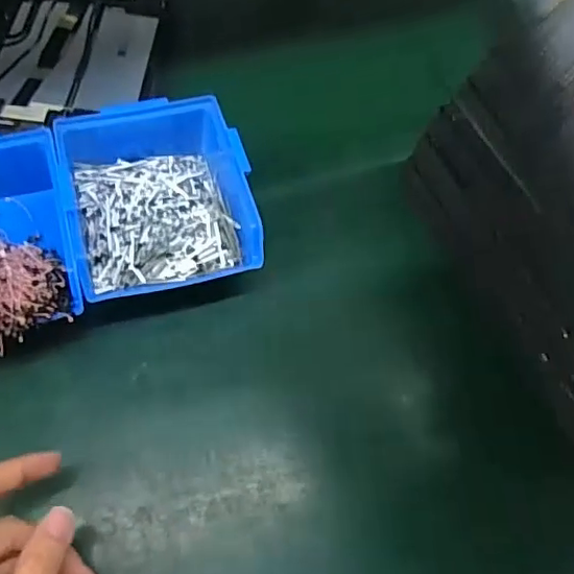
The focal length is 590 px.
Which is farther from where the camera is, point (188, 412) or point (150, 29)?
point (150, 29)

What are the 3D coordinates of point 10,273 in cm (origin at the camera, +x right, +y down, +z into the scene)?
(-18.0, -0.8, 36.6)

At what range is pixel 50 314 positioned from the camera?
35.1 cm

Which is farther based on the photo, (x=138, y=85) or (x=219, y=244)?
(x=138, y=85)

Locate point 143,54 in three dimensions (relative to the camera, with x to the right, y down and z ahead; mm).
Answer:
(-127, -205, 504)

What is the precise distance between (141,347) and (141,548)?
0.123 metres

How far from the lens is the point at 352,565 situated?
14.44 inches

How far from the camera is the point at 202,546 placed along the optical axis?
357 millimetres

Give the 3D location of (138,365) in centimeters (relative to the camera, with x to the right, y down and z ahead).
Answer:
(-10.1, 5.3, 39.4)

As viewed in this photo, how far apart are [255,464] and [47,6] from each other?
44.1cm

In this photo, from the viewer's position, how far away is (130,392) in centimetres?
38.6

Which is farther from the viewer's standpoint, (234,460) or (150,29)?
(150,29)

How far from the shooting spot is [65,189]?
0.371 metres

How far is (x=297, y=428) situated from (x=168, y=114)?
24.2cm

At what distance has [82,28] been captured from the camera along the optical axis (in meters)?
0.513

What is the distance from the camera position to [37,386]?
37.7cm

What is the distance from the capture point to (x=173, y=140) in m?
0.453

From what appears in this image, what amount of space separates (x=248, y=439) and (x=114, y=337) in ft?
0.368

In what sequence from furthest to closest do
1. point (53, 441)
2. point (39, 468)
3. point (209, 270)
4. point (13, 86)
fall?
1. point (13, 86)
2. point (209, 270)
3. point (53, 441)
4. point (39, 468)

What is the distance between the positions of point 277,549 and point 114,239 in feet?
0.741

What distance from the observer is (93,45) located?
505 millimetres

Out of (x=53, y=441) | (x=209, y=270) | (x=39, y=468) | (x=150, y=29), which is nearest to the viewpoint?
(x=39, y=468)

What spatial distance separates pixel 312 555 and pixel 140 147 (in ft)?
1.011
